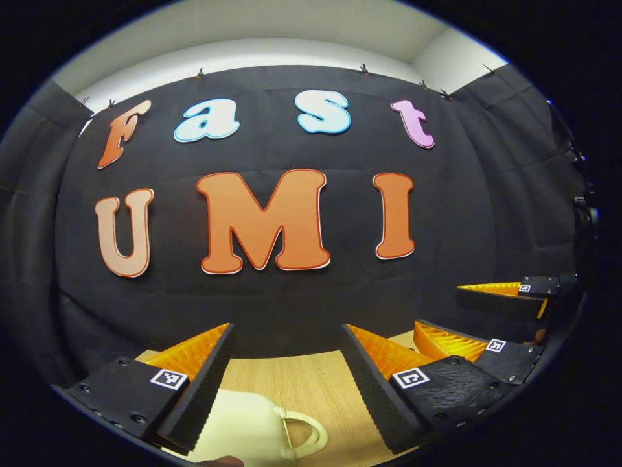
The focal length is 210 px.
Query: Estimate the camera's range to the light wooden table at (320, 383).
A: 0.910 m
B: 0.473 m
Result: B
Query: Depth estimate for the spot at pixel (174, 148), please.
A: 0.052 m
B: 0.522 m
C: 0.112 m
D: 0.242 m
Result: B
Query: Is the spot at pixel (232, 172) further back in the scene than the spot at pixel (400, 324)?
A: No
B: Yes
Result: A
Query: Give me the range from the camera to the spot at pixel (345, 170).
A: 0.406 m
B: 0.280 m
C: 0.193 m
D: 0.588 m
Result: D
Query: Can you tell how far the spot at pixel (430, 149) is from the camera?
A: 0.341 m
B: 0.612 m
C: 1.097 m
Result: B
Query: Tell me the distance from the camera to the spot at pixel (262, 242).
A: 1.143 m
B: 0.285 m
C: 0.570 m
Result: C
